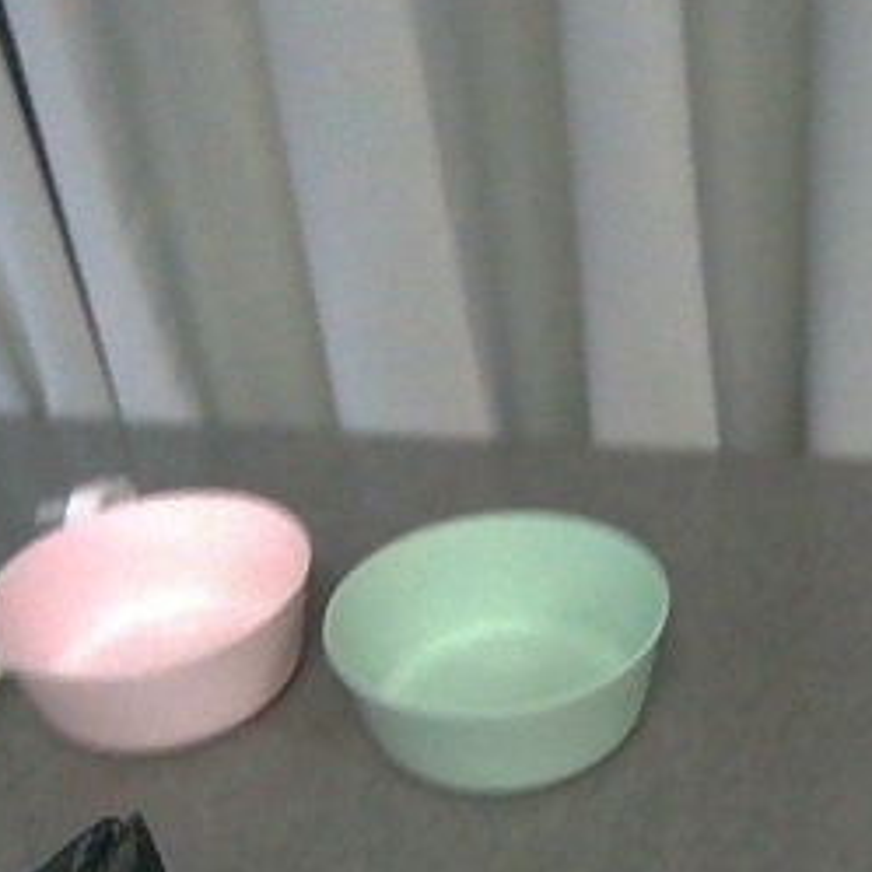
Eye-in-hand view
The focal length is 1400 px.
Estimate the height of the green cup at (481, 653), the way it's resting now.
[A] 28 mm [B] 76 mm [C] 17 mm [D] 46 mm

[D] 46 mm

